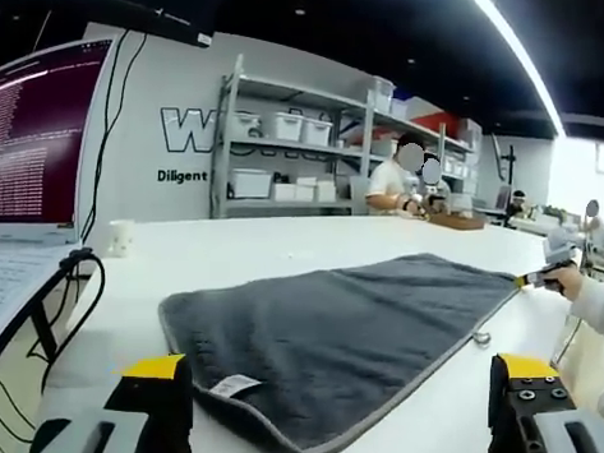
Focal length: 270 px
The camera is separated from point (245,36) by 2.52 m.
Along the camera's viewing axis, point (441,64) is 2.89 m out.
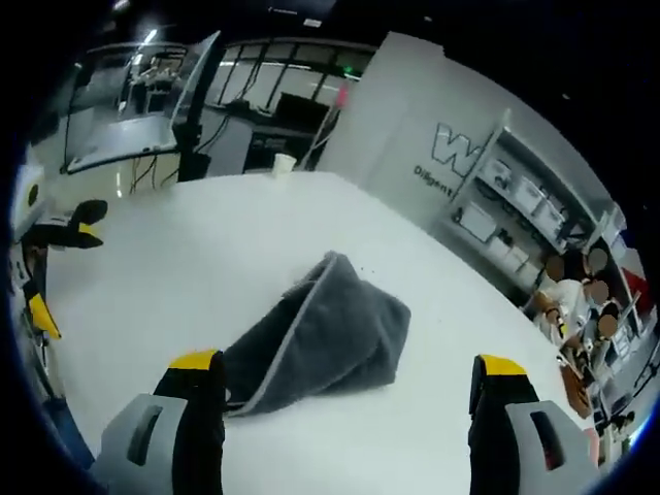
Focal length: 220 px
The camera is separated from point (497,229) by 2.12 m.
Along the camera's viewing axis, point (373,153) is 2.37 m out.
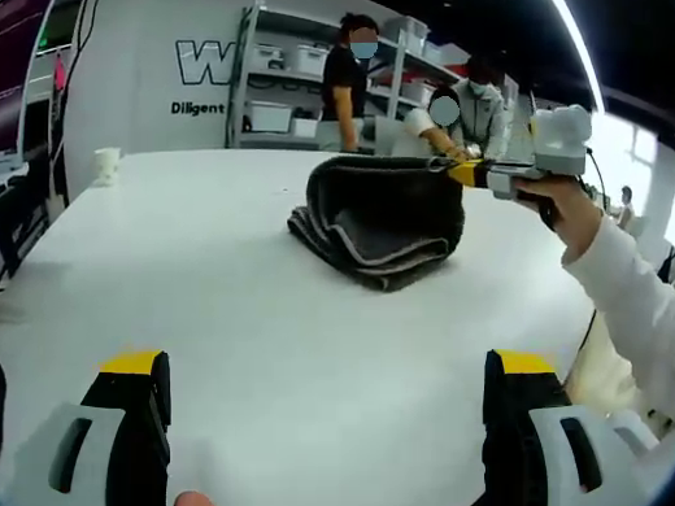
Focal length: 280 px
The camera is separated from point (331,121) by 1.45 m.
Along the camera's viewing axis, point (360,117) is 1.52 m out.
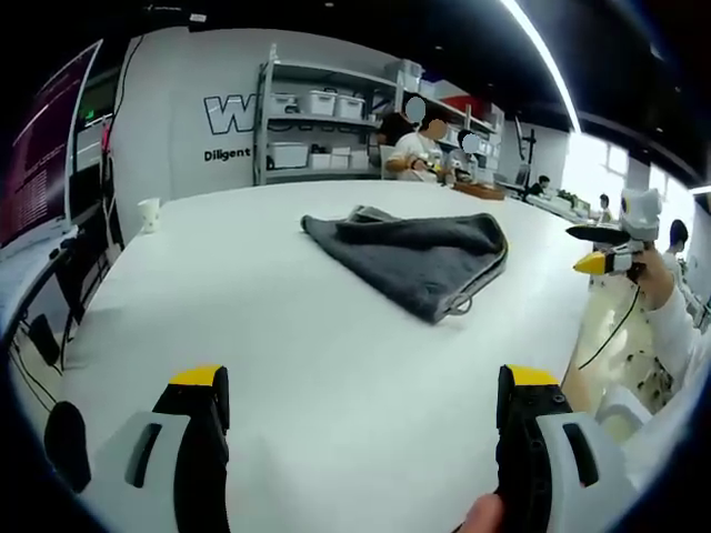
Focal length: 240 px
The camera is separated from point (352,267) by 0.35 m.
Along the camera's viewing axis, point (350,169) is 2.60 m out.
